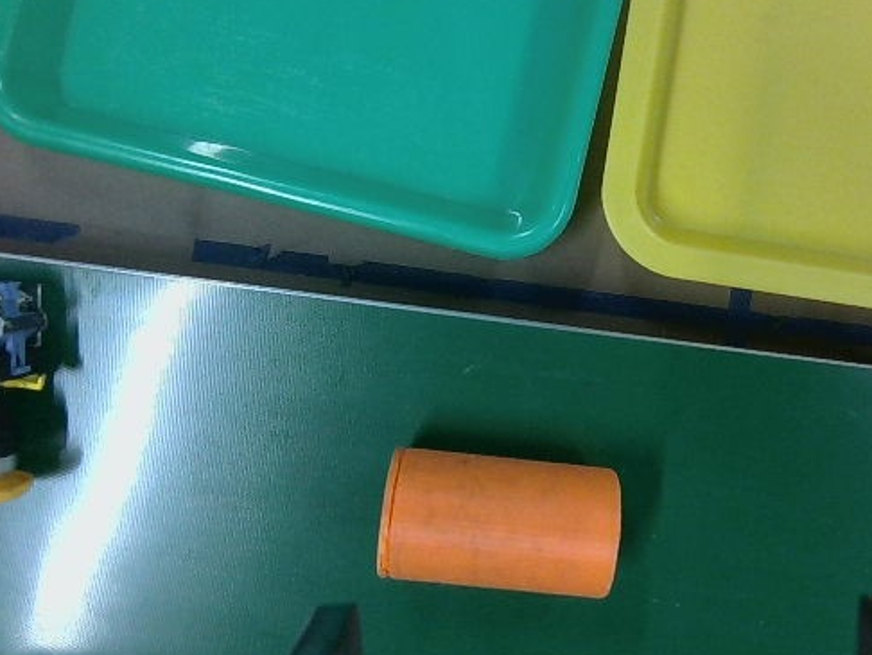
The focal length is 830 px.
Operator: To make the dark green conveyor belt @ 772,429's bounding box enclose the orange cylinder @ 499,521 as well, do you extend it on the right or left side?
Robot: Left
Operator: Sweeping left in the camera image, does the gripper travel toward or away from the dark green conveyor belt @ 772,429?
Robot: Away from
Operator: If someone looks at this photo as it is, which side, left or right, should they search for the green tray @ 90,124?
Robot: Left
Operator: I want a half-size crop that includes the part of the green tray @ 90,124. Which half do I discard, left or right?
Robot: Right
Operator: Compared with the spot now at the image centre, does the yellow-capped button @ 0,410 slip out of the picture earlier or later when the camera turns right?
Robot: Earlier
